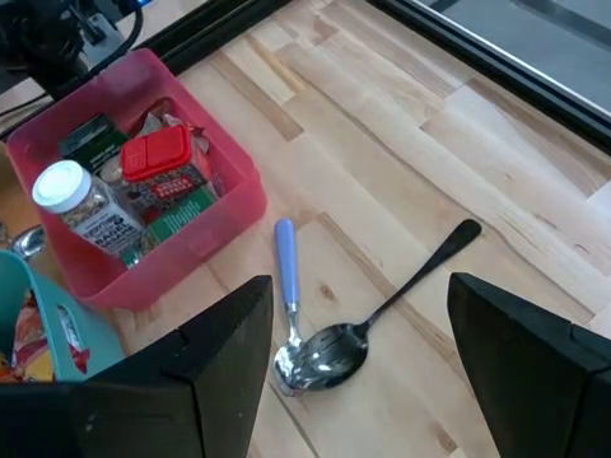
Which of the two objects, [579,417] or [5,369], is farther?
[5,369]

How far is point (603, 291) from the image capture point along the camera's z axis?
313 millimetres

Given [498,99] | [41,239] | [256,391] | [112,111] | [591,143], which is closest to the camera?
[256,391]

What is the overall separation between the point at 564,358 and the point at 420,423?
0.904 ft

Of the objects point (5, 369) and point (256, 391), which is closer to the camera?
point (256, 391)

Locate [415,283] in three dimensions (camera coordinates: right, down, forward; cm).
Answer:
(9.5, 4.6, 35.3)

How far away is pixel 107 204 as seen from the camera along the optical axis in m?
0.38

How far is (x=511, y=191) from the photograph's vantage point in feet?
1.21

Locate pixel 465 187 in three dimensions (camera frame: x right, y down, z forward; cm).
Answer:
(15.0, -3.9, 38.2)

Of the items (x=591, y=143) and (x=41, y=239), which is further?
(x=41, y=239)

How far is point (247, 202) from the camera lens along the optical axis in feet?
1.29

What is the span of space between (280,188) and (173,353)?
14.63 inches

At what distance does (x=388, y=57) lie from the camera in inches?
18.96

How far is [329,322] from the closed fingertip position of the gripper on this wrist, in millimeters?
256

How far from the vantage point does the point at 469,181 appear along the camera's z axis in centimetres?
38.5

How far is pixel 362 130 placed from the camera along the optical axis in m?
0.44

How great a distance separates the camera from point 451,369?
12.44 inches

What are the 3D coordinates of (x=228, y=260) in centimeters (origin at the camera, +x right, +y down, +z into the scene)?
(-7.4, 3.0, 41.0)

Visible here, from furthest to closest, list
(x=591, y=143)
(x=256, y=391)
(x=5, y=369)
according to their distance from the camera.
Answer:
(x=591, y=143), (x=5, y=369), (x=256, y=391)

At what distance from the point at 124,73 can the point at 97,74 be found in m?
0.04

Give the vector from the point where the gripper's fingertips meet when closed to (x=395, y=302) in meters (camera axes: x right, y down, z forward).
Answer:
(0.060, 0.044, 0.242)

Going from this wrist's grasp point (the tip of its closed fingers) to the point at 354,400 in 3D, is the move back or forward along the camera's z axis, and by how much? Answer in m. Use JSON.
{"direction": "forward", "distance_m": 0.216}

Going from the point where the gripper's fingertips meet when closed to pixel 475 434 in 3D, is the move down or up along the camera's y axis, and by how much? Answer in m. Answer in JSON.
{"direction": "down", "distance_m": 0.131}

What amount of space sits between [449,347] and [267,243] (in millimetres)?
190

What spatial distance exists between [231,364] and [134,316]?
0.37m

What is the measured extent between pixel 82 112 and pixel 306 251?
324mm

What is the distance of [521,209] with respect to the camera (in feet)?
1.18
